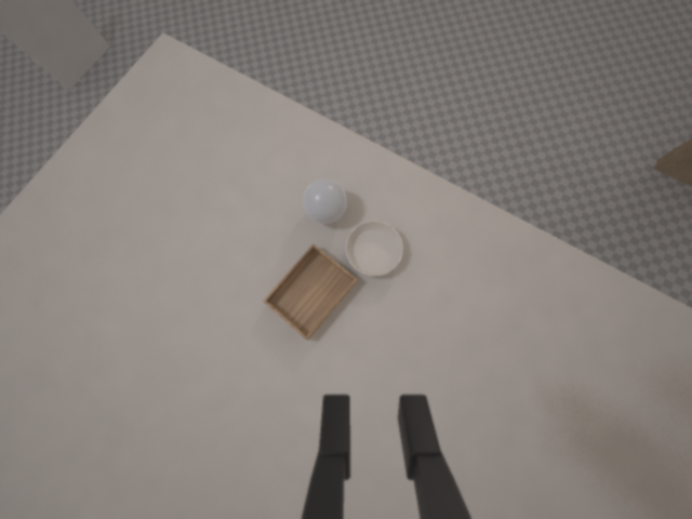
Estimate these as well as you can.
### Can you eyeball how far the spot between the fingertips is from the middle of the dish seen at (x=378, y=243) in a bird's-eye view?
roughly 142 mm

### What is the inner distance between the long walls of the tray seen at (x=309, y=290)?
roughly 67 mm

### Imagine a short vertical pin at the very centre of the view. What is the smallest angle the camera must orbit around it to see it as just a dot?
roughly 14 deg

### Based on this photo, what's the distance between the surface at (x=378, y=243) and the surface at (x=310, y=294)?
roughly 111 mm

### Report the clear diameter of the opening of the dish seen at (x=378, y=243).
roughly 70 mm

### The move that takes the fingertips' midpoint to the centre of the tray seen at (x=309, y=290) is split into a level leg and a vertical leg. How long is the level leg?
roughly 111 mm

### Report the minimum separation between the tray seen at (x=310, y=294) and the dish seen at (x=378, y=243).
roughly 9 mm

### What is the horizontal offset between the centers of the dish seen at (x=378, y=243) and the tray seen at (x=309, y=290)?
roughly 97 mm

